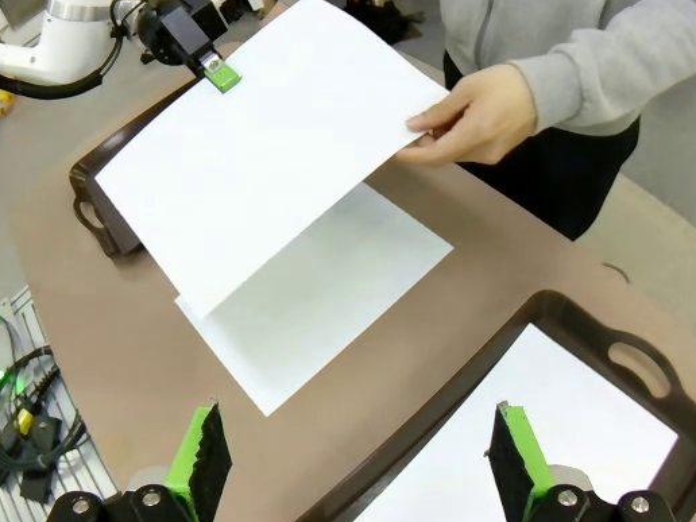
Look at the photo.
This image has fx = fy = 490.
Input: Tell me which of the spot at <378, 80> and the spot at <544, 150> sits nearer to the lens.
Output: The spot at <378, 80>
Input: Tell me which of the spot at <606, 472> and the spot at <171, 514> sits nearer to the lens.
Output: The spot at <171, 514>
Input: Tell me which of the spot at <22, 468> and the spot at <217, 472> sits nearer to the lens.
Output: The spot at <217, 472>
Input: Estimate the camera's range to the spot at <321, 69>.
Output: 45cm
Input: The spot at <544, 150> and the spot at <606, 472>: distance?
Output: 49cm
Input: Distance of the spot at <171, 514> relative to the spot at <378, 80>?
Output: 43cm
